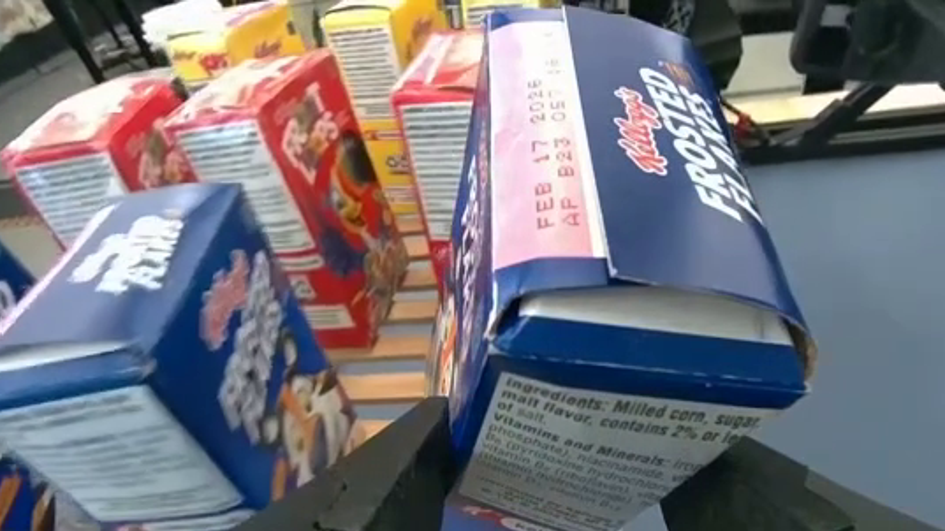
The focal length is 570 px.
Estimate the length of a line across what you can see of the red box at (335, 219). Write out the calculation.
Physical span ≈ 12.5 cm
Opposite edges: (232, 69), (391, 301)
Apparent span = sqrt((391 - 232)^2 + (301 - 69)^2) = 281 px
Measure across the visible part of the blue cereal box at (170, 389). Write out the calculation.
Physical span ≈ 7.7 cm
Opposite edges: (74, 502), (277, 265)
Apparent span = sqrt((277 - 74)^2 + (502 - 265)^2) = 312 px
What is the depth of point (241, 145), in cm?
21.0
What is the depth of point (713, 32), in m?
0.575
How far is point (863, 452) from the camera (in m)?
0.379
